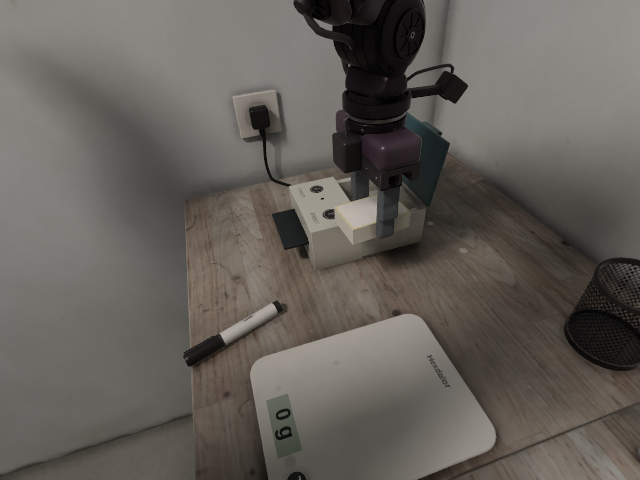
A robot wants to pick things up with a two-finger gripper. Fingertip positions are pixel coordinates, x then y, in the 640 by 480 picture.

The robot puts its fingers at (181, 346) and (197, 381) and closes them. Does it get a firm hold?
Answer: No

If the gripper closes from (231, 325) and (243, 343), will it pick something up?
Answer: Yes

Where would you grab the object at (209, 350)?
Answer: [[227, 320], [248, 349]]

